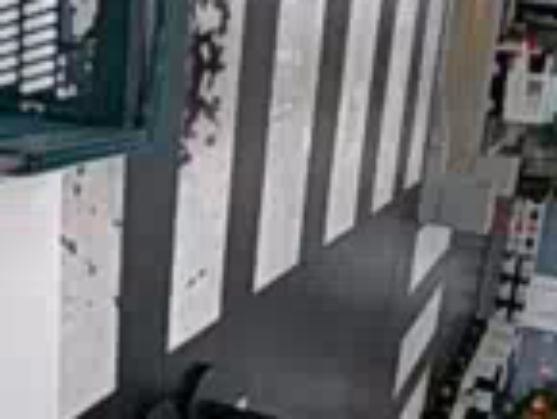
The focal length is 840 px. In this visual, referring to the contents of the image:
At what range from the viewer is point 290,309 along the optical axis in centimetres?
388.4

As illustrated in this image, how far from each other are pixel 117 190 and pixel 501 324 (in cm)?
1226.6

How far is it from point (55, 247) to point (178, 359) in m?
2.169

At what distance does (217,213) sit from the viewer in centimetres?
290.9

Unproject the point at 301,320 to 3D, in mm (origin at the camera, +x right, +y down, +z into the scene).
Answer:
(108, 555, 4100)

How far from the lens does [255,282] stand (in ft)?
11.155

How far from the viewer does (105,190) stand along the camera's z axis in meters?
2.182

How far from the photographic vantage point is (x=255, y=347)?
354.1 centimetres

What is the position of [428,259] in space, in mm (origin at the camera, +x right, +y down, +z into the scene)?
(1361, 470, 7691)

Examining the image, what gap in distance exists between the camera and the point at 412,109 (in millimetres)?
5734

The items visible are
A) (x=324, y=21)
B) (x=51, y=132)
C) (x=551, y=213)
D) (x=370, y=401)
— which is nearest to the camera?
(x=51, y=132)

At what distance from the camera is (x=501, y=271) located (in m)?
14.779

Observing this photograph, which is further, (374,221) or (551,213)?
(551,213)

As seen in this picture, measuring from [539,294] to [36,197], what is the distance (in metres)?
14.888

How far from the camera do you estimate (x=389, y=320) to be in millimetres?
6319

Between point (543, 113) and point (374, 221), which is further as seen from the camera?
point (543, 113)

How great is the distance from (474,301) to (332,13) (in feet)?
31.142

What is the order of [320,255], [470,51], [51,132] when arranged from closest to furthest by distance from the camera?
[51,132], [320,255], [470,51]

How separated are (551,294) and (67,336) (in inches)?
535.99

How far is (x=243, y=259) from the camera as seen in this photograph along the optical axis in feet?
10.592

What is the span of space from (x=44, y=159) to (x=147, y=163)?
2.006 meters

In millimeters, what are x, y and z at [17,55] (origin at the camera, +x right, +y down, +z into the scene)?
(-156, -91, 496)

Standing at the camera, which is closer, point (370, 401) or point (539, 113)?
point (370, 401)
